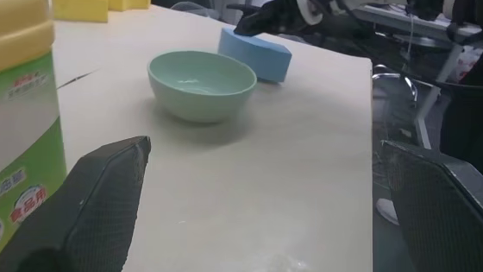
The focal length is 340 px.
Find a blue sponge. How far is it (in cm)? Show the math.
Pixel: (260, 54)
Edges: (218, 43), (287, 68)
Span in pixels = sqrt((287 - 218)^2 + (68 - 43)^2) = 73 px
Actual span: about 11.6 cm
Distance = focal length * actual span / span in pixels = 340 * 11.6 / 73 = 54.0 cm
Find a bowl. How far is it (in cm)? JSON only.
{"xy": [201, 82], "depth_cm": 45.1}
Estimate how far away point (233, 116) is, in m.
0.43
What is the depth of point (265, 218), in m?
0.30
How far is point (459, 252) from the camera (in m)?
0.07
